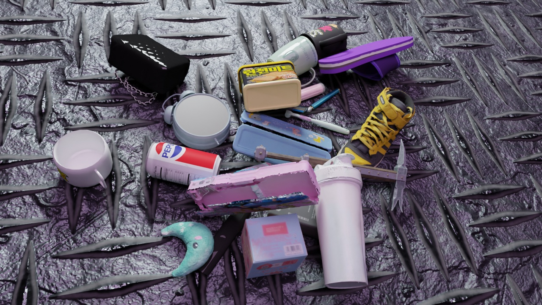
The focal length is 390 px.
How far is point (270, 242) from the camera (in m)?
0.636
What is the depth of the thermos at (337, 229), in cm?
67.3
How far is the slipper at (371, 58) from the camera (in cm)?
97.7
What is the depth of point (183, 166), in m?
0.711
